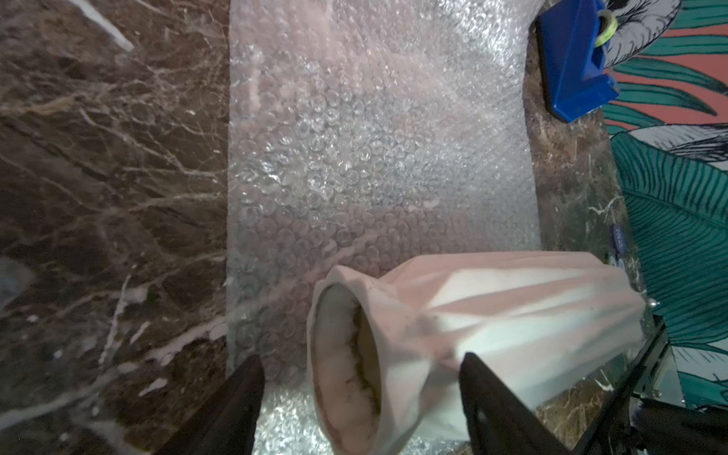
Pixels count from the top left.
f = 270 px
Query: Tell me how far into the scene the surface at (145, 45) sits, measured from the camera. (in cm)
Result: 12.0
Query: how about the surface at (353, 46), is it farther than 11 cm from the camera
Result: Yes
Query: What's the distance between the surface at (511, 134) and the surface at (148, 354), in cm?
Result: 35.5
